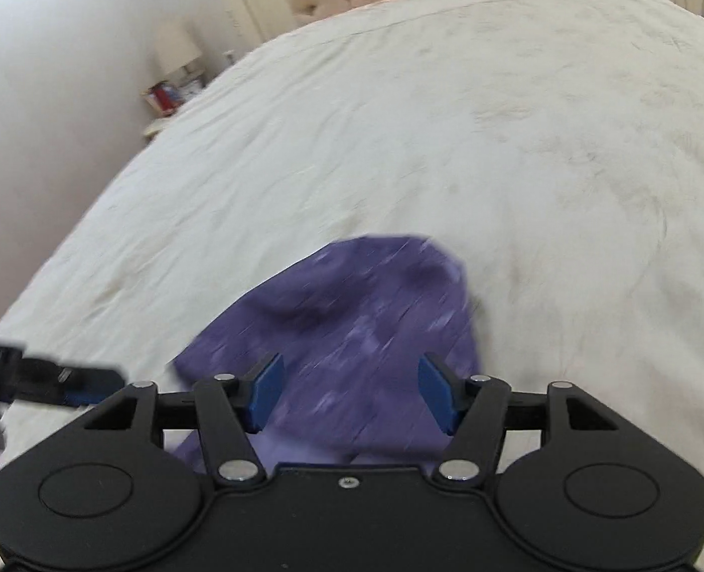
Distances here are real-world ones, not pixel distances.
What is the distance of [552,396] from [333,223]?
31.2 cm

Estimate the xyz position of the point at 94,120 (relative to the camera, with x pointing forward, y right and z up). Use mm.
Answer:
(1170, -1074, 689)

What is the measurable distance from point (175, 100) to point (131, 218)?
102.7 centimetres

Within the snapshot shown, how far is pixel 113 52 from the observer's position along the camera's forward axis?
1.140m

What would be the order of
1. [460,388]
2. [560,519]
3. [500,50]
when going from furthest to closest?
1. [500,50]
2. [460,388]
3. [560,519]

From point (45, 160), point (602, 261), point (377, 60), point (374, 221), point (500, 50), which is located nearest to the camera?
point (602, 261)

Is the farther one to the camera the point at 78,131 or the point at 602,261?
the point at 78,131

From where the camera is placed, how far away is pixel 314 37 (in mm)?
872

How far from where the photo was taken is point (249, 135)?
1.978ft

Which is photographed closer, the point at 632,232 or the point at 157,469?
the point at 157,469

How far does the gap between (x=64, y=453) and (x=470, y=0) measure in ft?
3.521

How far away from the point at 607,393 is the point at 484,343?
3.53 inches

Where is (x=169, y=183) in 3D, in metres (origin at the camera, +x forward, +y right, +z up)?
(0.592, -0.325, 0.181)

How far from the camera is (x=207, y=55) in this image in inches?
54.24

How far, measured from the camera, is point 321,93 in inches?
24.66

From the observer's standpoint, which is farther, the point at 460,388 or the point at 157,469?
the point at 460,388

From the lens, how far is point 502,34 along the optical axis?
1.827 feet

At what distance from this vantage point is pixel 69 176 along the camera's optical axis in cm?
113.8

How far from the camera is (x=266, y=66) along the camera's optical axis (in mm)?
877

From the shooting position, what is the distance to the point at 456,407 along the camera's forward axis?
3.64 inches

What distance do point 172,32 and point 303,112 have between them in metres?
1.252

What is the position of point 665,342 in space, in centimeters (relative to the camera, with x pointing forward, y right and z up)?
(17.4, 19.9, -3.7)

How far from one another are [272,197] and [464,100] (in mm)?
292
